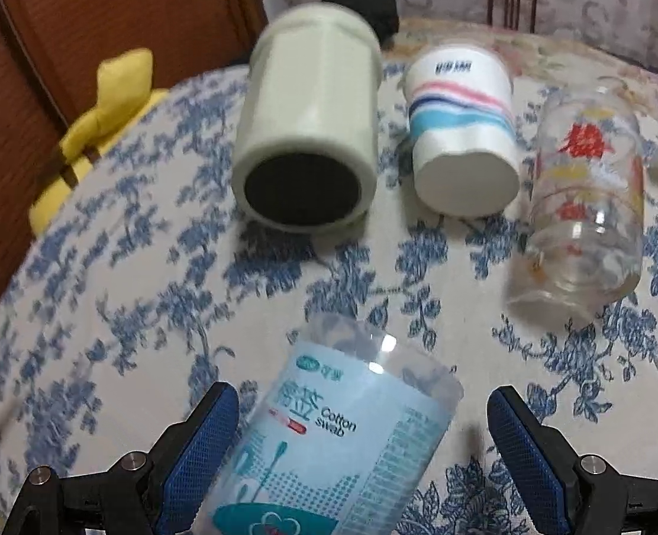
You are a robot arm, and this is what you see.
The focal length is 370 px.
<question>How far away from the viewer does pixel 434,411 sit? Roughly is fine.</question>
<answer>around 4 in</answer>
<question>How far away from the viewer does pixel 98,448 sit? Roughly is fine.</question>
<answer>around 6 in</answer>
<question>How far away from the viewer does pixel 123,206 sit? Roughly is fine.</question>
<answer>around 10 in</answer>
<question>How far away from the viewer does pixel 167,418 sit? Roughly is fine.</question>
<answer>around 6 in</answer>
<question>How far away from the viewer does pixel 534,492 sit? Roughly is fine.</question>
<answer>around 3 in</answer>
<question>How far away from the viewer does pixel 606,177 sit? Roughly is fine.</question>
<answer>around 4 in</answer>
